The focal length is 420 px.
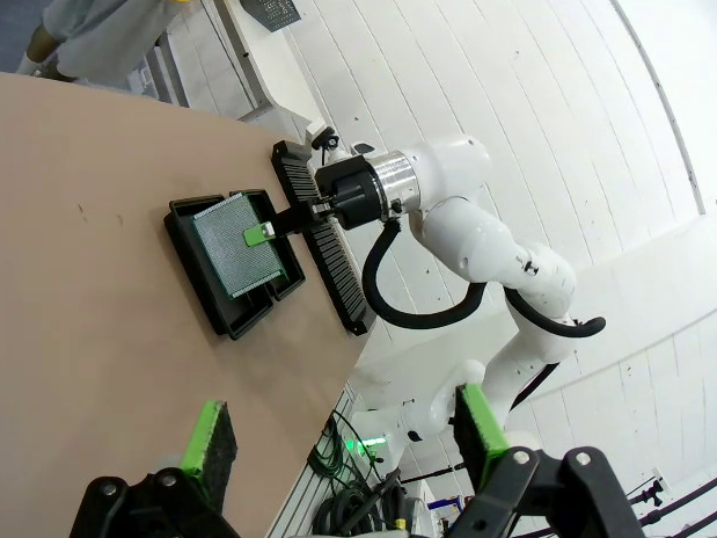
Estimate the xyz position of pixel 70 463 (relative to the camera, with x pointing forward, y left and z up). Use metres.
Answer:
(0.250, 0.229, -0.154)

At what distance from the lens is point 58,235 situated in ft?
1.060

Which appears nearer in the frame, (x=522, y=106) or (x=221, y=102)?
(x=522, y=106)

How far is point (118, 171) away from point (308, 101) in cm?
125.6

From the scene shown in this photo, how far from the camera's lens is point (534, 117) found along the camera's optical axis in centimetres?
181.2

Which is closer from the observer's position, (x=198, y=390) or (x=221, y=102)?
(x=198, y=390)

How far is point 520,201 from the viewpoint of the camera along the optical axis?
190.2 centimetres

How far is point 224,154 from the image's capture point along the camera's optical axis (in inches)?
28.03

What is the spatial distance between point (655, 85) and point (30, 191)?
7.786ft

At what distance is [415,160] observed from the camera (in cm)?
54.6

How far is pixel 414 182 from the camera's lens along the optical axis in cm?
54.3

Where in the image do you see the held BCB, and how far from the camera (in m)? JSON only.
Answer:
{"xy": [235, 245], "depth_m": 0.518}

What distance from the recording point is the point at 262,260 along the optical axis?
0.528 metres

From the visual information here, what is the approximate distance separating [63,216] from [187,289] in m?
0.187

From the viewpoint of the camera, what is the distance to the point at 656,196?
1.690 metres

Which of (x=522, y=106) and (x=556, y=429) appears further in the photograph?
(x=556, y=429)

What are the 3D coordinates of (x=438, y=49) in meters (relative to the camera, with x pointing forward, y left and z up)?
(1.867, -0.399, 1.093)

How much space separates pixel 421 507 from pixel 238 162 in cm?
109.2
